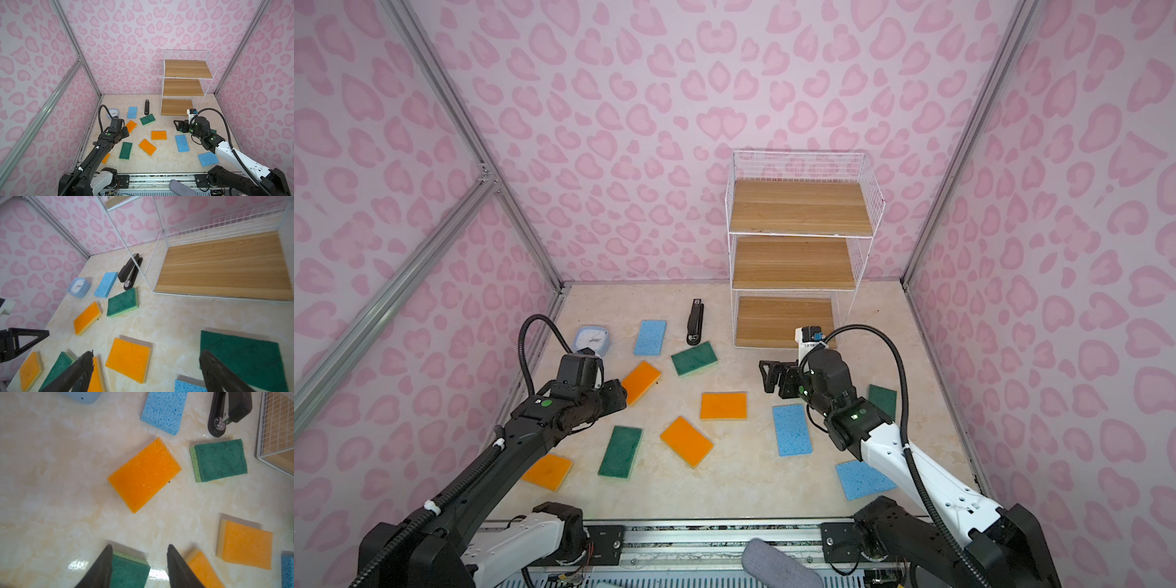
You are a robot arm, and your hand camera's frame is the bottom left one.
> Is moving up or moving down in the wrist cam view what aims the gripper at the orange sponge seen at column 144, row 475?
up
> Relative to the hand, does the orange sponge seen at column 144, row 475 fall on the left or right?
right
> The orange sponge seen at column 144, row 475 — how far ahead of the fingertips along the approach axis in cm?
11.6 cm
